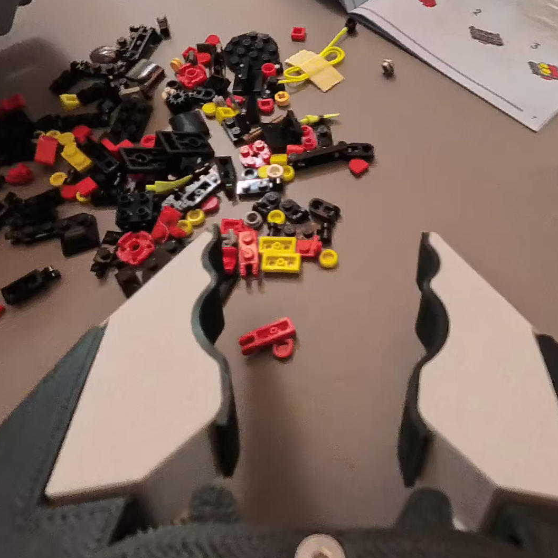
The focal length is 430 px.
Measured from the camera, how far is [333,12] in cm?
25.7

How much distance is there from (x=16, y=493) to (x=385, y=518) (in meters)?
0.12

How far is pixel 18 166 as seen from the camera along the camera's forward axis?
22.0 centimetres

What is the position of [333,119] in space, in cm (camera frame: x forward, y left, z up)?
(22.0, -3.2, 8.5)

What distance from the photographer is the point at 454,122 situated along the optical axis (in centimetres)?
20.9

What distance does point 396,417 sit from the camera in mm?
154

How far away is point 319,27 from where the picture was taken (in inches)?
9.93

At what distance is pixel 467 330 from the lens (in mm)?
86

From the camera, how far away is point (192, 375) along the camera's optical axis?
0.08 m

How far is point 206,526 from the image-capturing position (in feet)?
0.19

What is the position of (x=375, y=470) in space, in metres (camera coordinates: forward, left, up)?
(0.148, -0.036, -0.067)

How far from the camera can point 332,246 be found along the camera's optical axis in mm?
188

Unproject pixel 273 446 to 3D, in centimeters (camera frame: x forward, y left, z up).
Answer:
(15.7, 0.0, -6.0)
